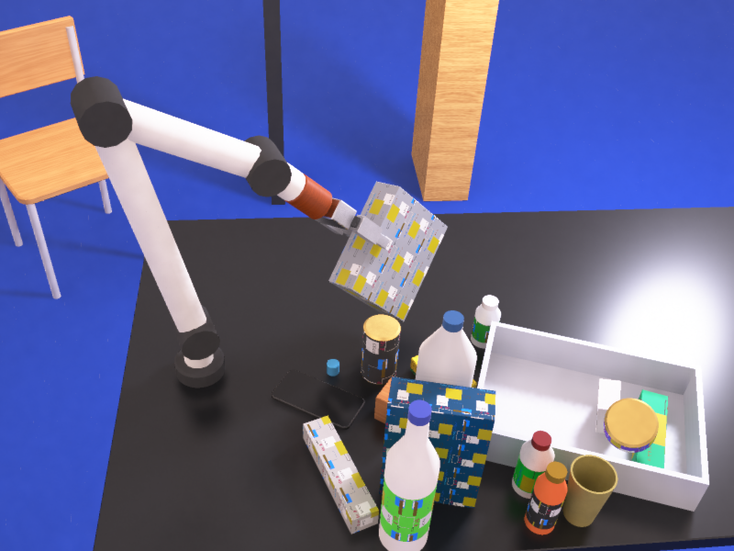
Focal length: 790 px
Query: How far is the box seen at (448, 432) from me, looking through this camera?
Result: The camera sees the box seen at (448, 432) at a depth of 1.15 meters.
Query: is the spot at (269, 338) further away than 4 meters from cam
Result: No.
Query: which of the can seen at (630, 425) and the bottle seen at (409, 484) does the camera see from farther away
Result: Given the can seen at (630, 425) and the bottle seen at (409, 484), the farther one from the lens is the can.
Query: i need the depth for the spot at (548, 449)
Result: The distance from the camera to the spot at (548, 449) is 1.23 meters.
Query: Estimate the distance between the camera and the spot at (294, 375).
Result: From the lens, the spot at (294, 375) is about 1.45 meters away.
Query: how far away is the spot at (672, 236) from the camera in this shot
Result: Seen from the camera, the spot at (672, 236) lies at a depth of 1.83 meters.
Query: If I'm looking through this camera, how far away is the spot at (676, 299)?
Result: The spot at (676, 299) appears at a camera distance of 1.67 meters.
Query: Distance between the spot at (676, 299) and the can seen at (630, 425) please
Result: distance from the spot at (676, 299) to the can seen at (630, 425) is roughly 0.48 meters
